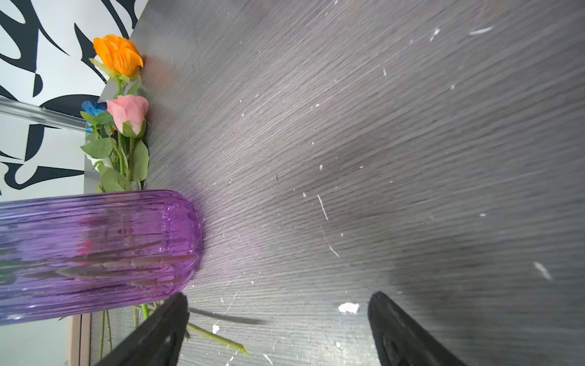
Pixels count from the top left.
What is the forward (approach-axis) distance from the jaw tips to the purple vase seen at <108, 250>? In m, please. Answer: 0.062
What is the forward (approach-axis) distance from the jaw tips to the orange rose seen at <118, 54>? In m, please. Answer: 0.337
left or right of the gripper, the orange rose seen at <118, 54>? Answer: left
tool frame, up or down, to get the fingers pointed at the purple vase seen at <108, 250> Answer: down
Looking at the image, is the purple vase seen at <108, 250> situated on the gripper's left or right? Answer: left
